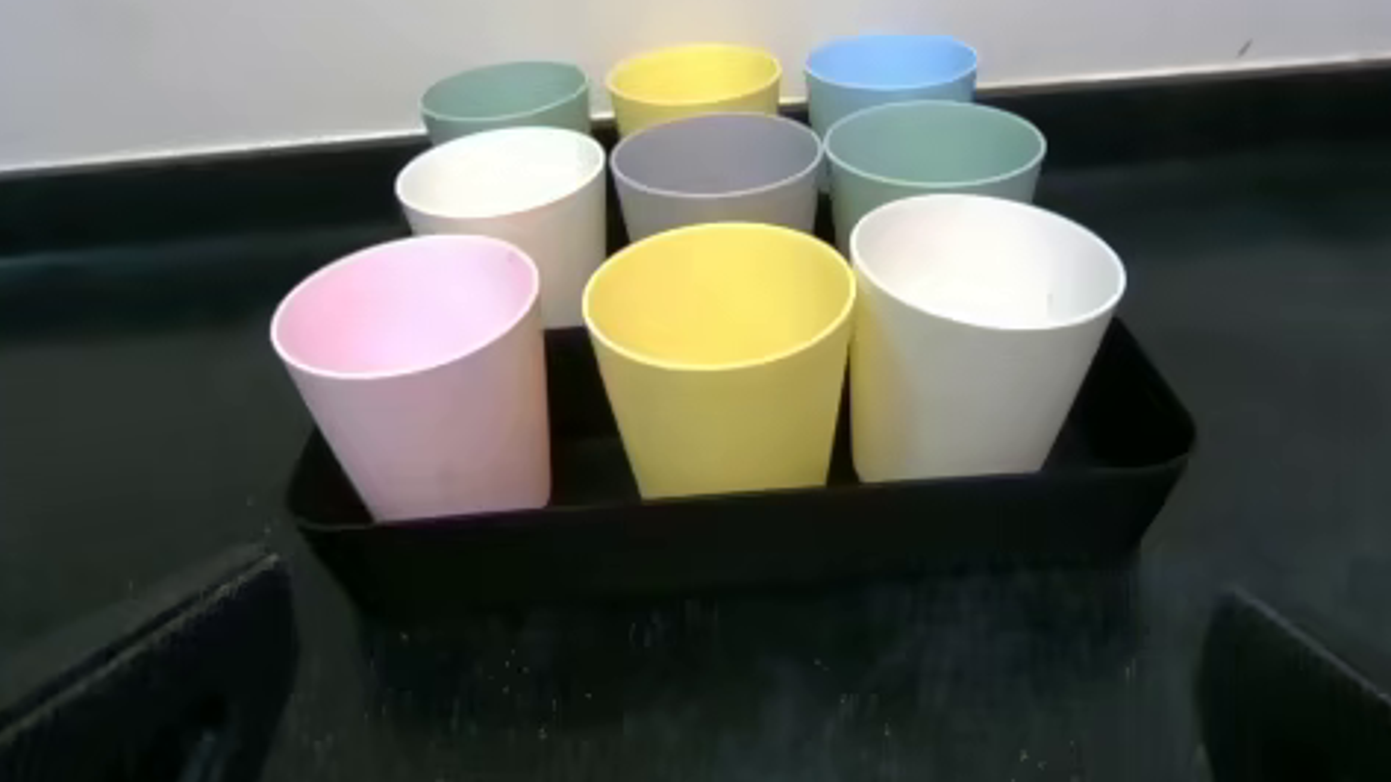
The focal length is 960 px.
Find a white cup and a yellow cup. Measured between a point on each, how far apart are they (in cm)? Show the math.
White cup: pixel (989, 280), depth ≈ 28.1 cm
Yellow cup: pixel (721, 301), depth ≈ 28.6 cm
Difference in the image plane ≈ 7.9 cm
Depth difference = 28.6 − 28.1 = 0.5 cm
Straight-line distance = √(difference in the image plane² + depth difference²) = √(7.9² + 0.5²) = 7.9 cm
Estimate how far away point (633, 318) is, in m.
0.268
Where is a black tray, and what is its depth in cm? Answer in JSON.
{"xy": [610, 545], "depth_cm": 26.2}
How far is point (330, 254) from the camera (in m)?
0.490
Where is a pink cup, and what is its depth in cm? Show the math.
Position in the image: (407, 327)
Edge pixels: (401, 243), (417, 516)
Apparent size = √((417 − 401)² + (516 − 243)²) = 273 px
True size ≈ 7.8 cm
Depth = focal length × true size / apparent size = 960 × 7.8 / 273 = 27.4 cm
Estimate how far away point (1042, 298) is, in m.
0.272
